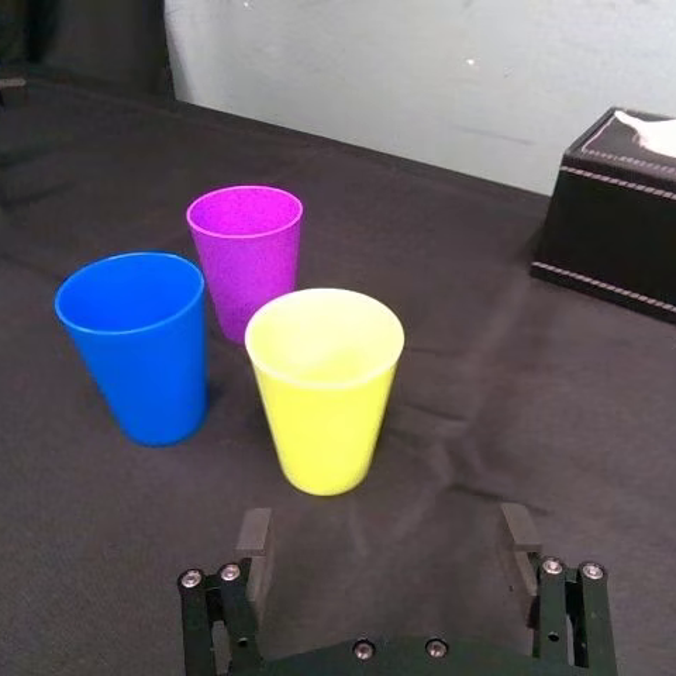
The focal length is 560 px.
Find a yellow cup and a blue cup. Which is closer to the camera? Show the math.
Yellow cup: pixel (324, 387), depth ≈ 20.2 cm
Blue cup: pixel (137, 345), depth ≈ 22.9 cm
Comparison: 20.2 < 22.9
Answer: yellow cup
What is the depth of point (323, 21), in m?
0.840
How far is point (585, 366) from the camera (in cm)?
34.2
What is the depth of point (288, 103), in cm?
95.5
